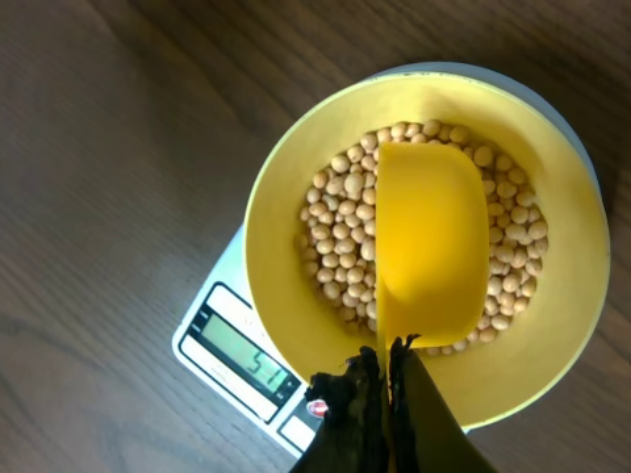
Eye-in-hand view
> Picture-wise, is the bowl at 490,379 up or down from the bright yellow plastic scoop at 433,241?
Down.
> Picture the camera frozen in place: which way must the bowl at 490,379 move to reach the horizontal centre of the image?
Left.
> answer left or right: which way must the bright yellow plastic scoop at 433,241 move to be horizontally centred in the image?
Left.
